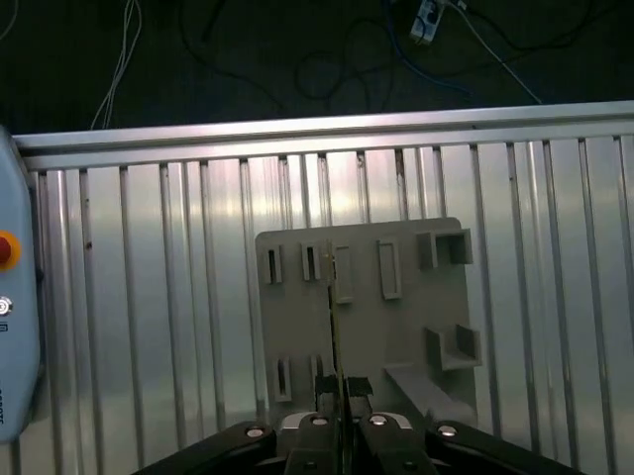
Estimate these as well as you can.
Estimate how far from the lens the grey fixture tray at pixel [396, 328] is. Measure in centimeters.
38.8
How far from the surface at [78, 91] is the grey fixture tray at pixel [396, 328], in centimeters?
125.3
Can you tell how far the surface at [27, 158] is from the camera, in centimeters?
38.2
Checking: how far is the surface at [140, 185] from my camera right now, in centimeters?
39.0
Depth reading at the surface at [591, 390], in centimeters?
40.1
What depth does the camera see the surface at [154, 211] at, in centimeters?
39.0
